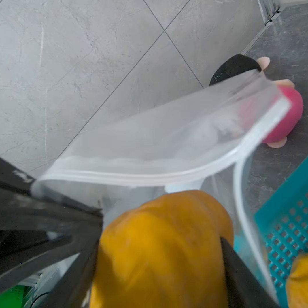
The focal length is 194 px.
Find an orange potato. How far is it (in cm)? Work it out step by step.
Position in the image: (165, 232)
Edge pixels: (98, 248), (222, 248)
Apparent span = 222 - 98 = 124 px
Physical span ≈ 4.9 cm
Distance from the camera = focal length × physical span / apparent span = 194 × 4.9 / 124 = 7.7 cm
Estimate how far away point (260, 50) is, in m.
0.48
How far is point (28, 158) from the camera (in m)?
0.47
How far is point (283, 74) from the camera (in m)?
0.40
